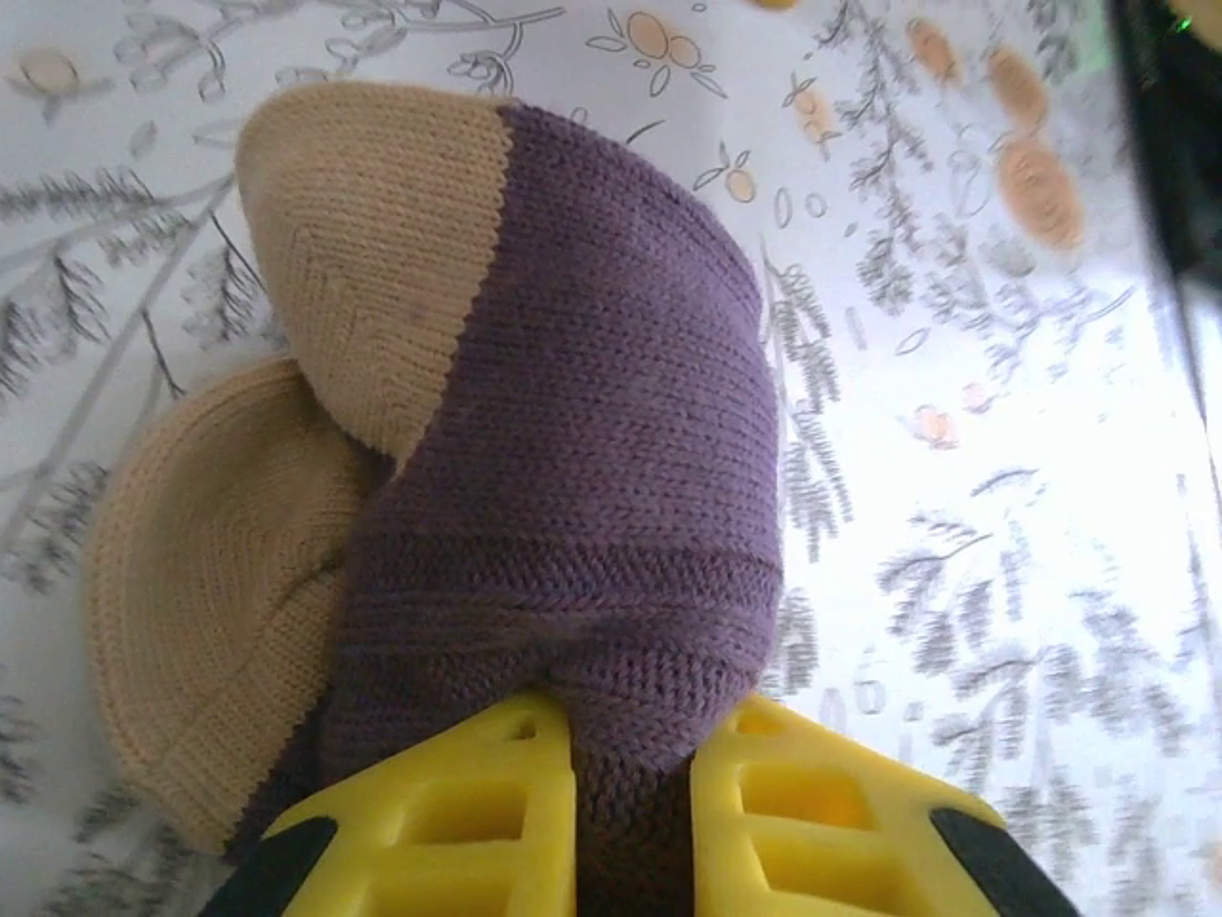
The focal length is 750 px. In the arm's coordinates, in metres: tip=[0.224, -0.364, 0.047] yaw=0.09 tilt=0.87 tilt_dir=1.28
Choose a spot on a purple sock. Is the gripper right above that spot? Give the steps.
Purple sock: at (592, 440)
Going straight down, the gripper lands at: (549, 729)
Offset right in the image ≈ -0.014 m (as if seen from straight overhead; perspective puts the point's pixel right of the landing spot)
Offset up in the image ≈ 0.029 m
Image right, in the arm's axes = (cos(yaw), sin(yaw)) = (cos(0.09), sin(0.09)) = (0.996, 0.090)
Image up, in the arm's axes = (-sin(yaw), cos(yaw)) = (-0.090, 0.996)
Move = offset right × image right + offset up × image up = -0.014 × (0.996, 0.090) + 0.029 × (-0.090, 0.996) = (-0.017, 0.028) m
Target = tip + move = (0.224, -0.364) + (-0.017, 0.028) = (0.207, -0.336) m
Distance to move = √((-0.017)² + 0.028²) = 0.033 m
Lined up (within 0.02 m)? 0.033 ≥ 0.02, so no
